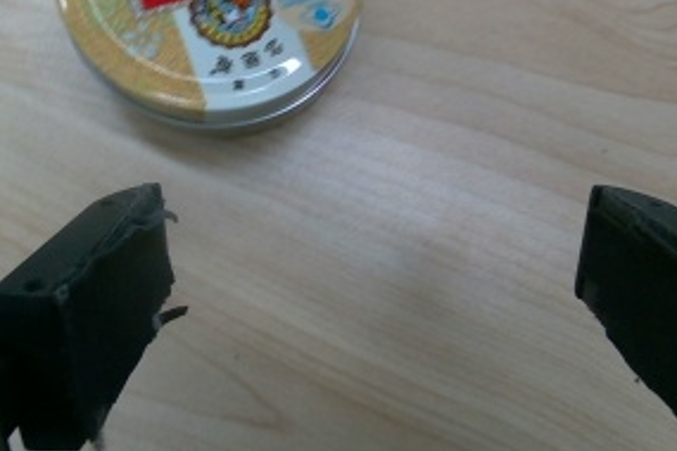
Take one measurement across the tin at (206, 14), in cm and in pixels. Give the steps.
True size ~ 6.6 cm
Edge pixels: (60, 14), (359, 14)
Size in pixels = 359 - 60 = 299 px
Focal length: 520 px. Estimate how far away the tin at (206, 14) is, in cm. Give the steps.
Depth = focal length * true size / size in pixels = 520 * 6.6 / 299 = 11.5 cm
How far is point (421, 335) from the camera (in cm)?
13.4
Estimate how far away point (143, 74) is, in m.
0.111
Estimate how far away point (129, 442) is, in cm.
12.1
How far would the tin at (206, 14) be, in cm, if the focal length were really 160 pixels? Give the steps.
Depth = focal length * true size / size in pixels = 160 * 6.6 / 299 = 3.5 cm
